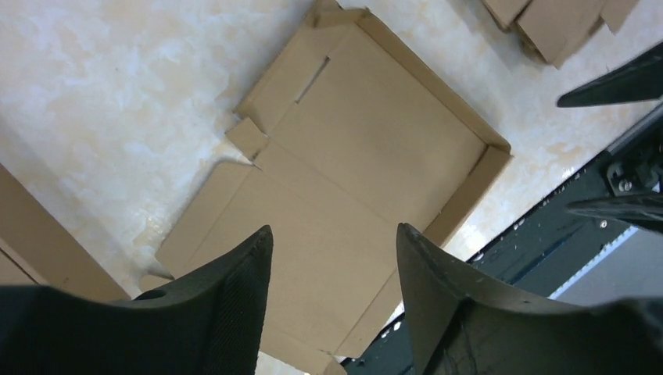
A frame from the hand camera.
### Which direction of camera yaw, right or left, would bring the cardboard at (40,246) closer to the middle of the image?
Left

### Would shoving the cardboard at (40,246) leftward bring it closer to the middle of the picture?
No

